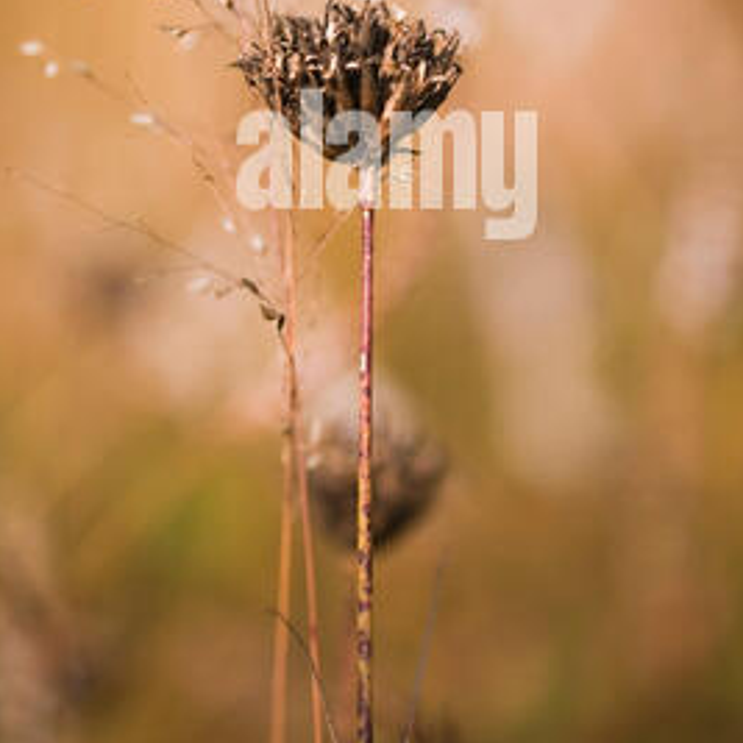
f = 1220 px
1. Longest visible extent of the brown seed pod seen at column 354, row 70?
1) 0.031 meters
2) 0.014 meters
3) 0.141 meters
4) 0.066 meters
1)
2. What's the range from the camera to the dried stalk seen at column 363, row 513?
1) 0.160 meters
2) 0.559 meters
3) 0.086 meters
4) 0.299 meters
1)
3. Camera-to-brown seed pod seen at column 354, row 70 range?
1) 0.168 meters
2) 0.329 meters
1)
